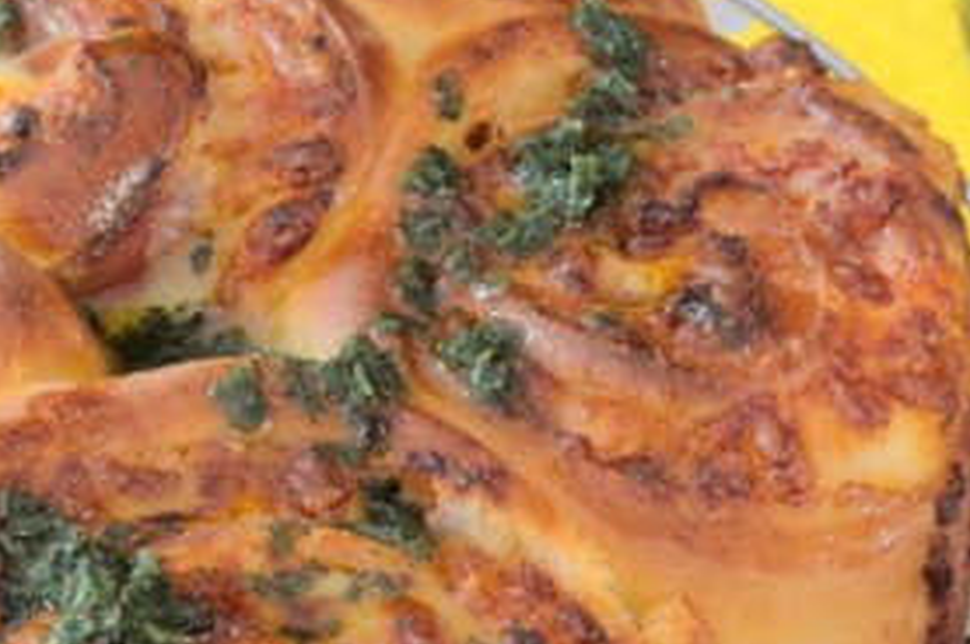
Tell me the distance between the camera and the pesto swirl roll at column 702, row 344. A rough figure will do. Its depth is about 48 cm.
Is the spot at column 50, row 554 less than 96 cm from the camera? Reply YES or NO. YES
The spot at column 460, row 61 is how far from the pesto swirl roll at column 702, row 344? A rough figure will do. Just about 5 cm.
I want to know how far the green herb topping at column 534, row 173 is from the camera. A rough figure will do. About 50 cm from the camera.
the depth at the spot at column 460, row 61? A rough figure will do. Around 51 cm.
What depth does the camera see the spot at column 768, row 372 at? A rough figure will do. I'd estimate 48 cm.
